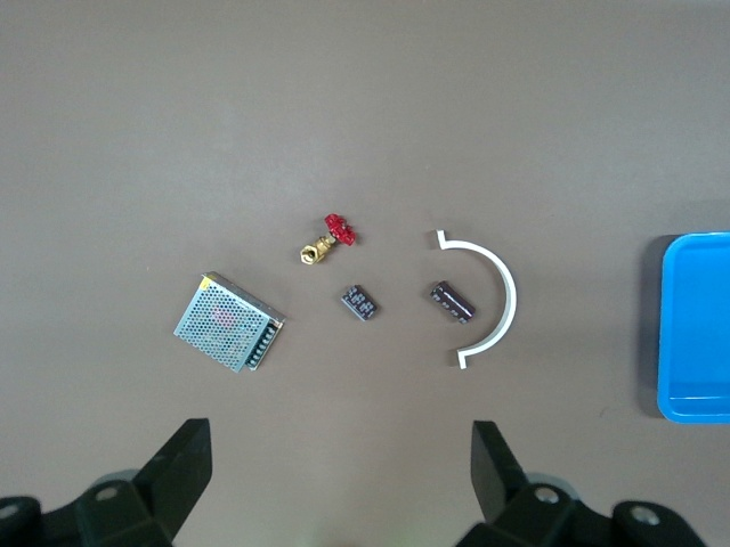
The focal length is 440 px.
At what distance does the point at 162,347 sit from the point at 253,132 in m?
0.351

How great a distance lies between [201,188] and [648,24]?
64.2cm

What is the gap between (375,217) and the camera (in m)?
0.627

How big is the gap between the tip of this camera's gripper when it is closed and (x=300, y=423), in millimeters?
544

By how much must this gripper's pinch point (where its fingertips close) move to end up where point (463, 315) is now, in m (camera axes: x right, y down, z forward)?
(0.141, -0.012, 0.446)

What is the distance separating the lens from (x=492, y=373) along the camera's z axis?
2.120 feet

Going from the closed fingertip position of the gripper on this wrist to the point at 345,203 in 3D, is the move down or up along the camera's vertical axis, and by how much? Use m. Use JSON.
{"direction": "up", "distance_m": 0.169}

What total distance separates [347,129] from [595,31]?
0.351 metres

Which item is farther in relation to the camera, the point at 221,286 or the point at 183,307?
the point at 183,307

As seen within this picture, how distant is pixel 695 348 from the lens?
0.620 meters

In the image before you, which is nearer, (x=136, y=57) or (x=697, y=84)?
(x=697, y=84)

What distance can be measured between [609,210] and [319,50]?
1.491 feet

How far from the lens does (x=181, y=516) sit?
127 mm

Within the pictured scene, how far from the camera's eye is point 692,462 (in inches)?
25.39

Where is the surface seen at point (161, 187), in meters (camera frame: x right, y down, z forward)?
(-0.302, -0.133, 0.640)

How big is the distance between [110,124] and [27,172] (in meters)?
0.148

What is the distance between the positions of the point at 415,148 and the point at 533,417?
42.7 centimetres

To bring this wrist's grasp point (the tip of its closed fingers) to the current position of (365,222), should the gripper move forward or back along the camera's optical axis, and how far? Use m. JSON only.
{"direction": "forward", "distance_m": 0.465}

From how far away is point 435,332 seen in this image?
2.112 feet

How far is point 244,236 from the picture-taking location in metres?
0.643

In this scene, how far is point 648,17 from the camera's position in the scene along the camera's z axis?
0.570m

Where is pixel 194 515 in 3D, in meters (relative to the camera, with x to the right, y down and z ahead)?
(-0.282, 0.384, 0.709)

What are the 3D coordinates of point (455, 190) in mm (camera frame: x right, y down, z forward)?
(121, -122, 615)

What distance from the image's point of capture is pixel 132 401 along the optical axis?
2.260 ft

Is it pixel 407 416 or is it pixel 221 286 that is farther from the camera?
pixel 407 416
